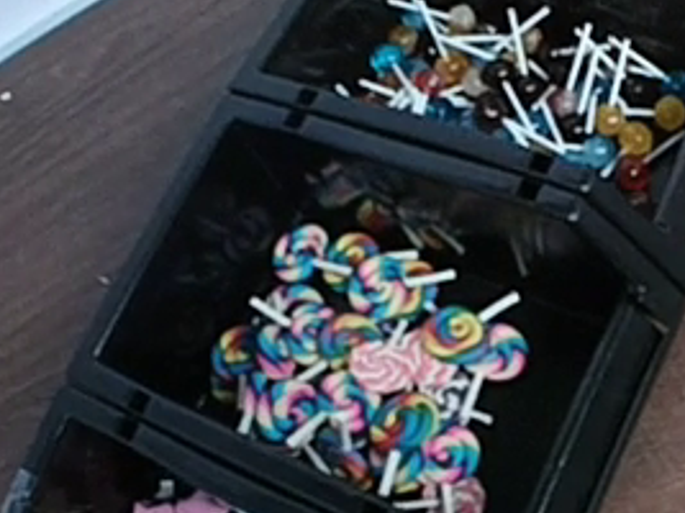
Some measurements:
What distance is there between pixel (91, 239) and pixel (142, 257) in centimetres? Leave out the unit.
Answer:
12.7
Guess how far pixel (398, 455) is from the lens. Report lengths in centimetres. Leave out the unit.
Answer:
29.4
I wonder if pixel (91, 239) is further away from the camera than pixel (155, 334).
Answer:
Yes
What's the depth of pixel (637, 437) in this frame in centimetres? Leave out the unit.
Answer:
30.1
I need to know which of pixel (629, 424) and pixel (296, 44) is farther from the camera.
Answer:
pixel (296, 44)
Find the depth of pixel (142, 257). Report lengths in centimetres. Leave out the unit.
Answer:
30.1
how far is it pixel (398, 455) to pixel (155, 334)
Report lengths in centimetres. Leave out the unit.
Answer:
10.0
